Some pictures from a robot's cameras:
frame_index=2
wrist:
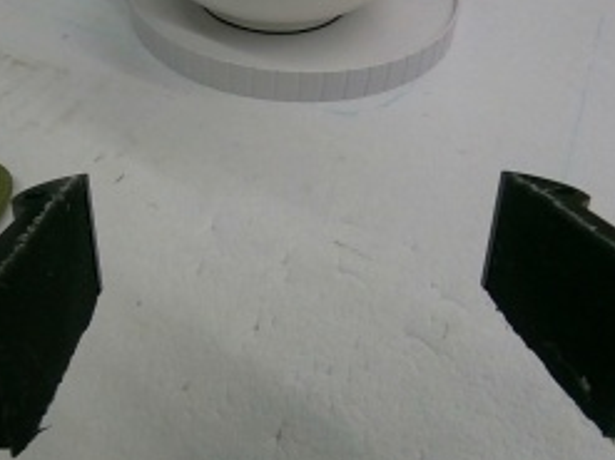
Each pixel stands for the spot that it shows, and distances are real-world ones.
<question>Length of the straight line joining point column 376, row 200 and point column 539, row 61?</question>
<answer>13.0 centimeters.</answer>
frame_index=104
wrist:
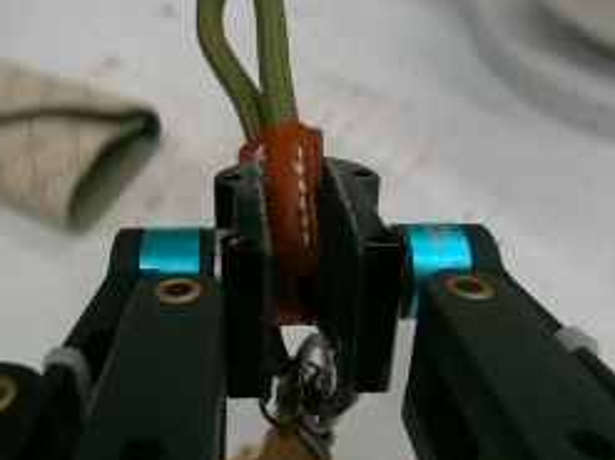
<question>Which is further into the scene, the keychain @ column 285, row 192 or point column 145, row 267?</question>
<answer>The keychain @ column 285, row 192.</answer>
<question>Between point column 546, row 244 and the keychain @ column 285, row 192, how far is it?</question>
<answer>11.1 centimeters.</answer>
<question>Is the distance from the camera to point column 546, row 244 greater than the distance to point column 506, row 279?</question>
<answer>Yes.</answer>
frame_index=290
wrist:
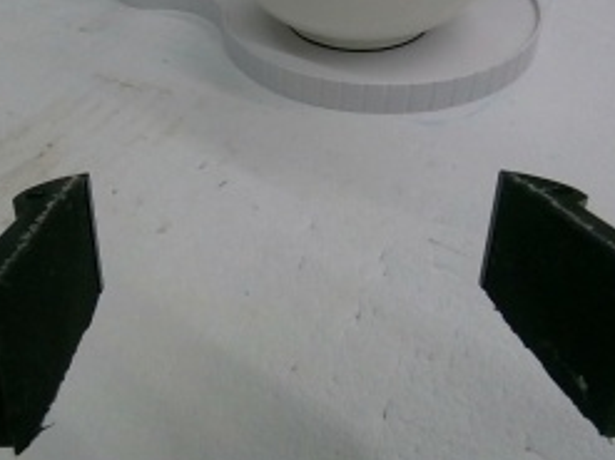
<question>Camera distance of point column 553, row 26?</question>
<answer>30.6 centimeters.</answer>
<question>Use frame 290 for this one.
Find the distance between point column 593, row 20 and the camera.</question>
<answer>31.0 centimeters.</answer>
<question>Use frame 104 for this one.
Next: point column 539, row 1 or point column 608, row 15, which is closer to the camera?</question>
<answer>Point column 608, row 15.</answer>
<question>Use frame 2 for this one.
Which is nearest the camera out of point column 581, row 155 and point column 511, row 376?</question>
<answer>Point column 511, row 376.</answer>
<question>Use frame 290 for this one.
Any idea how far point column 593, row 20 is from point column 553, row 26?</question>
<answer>2.3 centimeters.</answer>
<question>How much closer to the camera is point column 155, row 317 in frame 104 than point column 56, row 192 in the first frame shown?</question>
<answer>2.4 centimeters.</answer>
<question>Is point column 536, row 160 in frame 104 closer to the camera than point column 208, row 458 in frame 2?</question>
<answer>No.</answer>
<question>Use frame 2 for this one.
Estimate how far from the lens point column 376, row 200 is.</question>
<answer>20.0 centimeters.</answer>
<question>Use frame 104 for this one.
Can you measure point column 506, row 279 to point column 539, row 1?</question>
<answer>20.2 centimeters.</answer>
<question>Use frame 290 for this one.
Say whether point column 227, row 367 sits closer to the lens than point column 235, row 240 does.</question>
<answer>Yes.</answer>
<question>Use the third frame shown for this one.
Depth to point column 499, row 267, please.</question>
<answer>10.7 centimeters.</answer>
